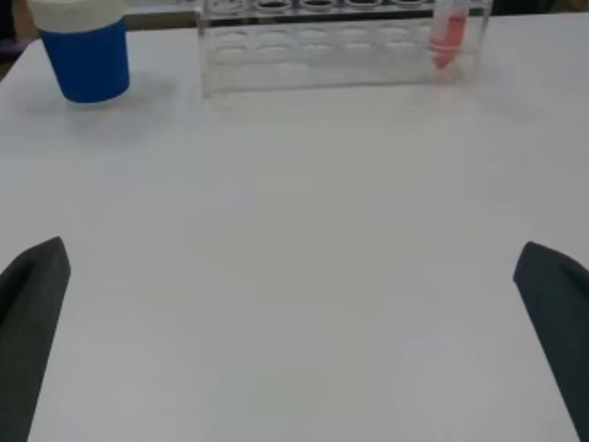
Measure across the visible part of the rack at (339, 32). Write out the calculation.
True size ≈ 23.6 cm
Edge pixels: (201, 39), (483, 28)
Apparent size = √((483 − 201)² + (39 − 28)²) = 282 px
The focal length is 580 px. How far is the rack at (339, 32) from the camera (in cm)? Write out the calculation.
Depth = focal length × true size / apparent size = 580 × 23.6 / 282 = 48.5 cm
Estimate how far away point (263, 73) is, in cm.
50.1
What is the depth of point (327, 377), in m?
0.276
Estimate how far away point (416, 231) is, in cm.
35.2
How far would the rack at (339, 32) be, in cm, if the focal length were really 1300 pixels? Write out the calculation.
Depth = focal length × true size / apparent size = 1300 × 23.6 / 282 = 108.8 cm
